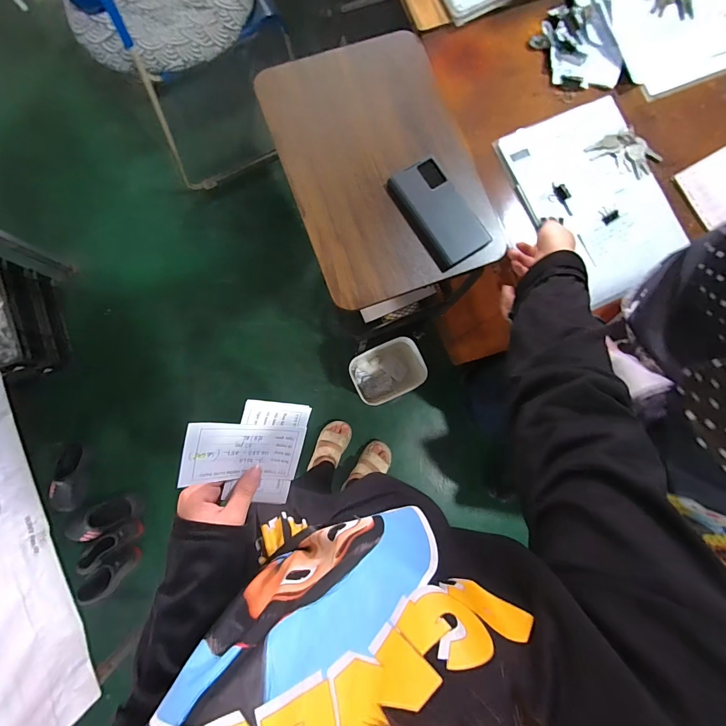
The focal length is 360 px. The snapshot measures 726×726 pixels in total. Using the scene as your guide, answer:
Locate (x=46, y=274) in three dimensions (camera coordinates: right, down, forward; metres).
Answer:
(-1.066, -0.299, 1.217)

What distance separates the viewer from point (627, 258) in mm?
562

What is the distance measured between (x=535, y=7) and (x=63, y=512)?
1678 millimetres

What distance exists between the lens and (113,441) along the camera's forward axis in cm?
121.5

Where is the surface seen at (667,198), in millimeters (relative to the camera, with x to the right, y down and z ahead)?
(482, -261, 572)

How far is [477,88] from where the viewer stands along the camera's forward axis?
1.909 feet

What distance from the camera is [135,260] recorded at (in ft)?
4.172

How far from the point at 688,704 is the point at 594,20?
2.735 feet

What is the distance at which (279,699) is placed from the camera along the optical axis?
6.90 inches

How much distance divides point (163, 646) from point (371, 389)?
1013 millimetres

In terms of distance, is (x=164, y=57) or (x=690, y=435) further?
(x=164, y=57)

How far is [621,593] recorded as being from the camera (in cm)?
17.2

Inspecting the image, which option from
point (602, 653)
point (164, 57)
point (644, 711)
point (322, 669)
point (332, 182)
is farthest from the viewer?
point (164, 57)

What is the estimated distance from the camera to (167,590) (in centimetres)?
29.5

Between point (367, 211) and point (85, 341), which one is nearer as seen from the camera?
point (367, 211)

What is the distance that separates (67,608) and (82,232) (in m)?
1.157

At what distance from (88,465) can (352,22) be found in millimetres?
1709

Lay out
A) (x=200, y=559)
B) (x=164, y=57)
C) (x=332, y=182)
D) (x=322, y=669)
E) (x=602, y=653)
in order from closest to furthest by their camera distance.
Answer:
(x=602, y=653), (x=322, y=669), (x=200, y=559), (x=332, y=182), (x=164, y=57)

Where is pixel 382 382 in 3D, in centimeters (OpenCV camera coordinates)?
(6.9, 6.9, 127.6)

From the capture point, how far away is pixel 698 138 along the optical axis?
1.944ft

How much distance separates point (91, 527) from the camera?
1118 mm

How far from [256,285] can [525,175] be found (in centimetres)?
96.6

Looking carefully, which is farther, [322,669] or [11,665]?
[11,665]
